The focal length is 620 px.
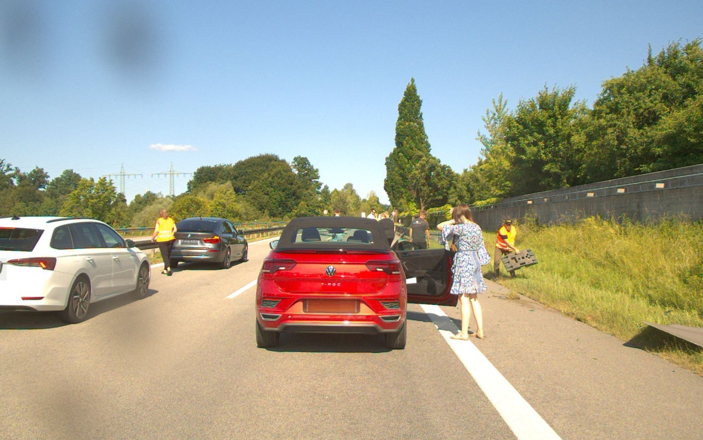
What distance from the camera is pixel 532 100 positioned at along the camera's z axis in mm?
29899

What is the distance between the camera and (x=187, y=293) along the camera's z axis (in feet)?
41.4

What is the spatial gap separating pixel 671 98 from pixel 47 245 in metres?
19.6

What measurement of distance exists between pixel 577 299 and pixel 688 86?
14.5 metres

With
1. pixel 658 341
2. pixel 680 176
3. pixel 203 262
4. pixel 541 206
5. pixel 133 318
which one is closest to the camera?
pixel 658 341

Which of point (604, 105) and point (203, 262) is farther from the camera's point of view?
point (604, 105)

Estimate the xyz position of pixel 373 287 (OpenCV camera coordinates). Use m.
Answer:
(0.24, 0.71, 6.90)

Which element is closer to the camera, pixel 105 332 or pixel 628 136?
pixel 105 332

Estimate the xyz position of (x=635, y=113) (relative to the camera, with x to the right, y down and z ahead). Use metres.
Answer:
(10.45, -3.75, 22.87)

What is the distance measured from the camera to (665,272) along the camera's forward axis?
13086 mm

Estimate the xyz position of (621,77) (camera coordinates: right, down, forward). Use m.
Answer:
(9.80, -4.91, 22.50)

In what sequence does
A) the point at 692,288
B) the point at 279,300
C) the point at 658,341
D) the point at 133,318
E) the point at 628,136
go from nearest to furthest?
the point at 279,300 < the point at 658,341 < the point at 133,318 < the point at 692,288 < the point at 628,136

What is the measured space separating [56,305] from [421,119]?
59.2 meters

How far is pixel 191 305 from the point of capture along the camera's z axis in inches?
432

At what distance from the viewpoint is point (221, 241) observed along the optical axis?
1807cm

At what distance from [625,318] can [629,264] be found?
687cm

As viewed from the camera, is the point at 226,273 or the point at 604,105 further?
the point at 604,105

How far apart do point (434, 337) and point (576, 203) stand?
1774 cm

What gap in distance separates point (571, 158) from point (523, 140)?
2.44 m

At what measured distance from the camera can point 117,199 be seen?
7427 centimetres

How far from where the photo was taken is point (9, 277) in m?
8.08

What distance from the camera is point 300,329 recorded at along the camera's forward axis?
22.8 ft

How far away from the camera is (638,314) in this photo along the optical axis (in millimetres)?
9059
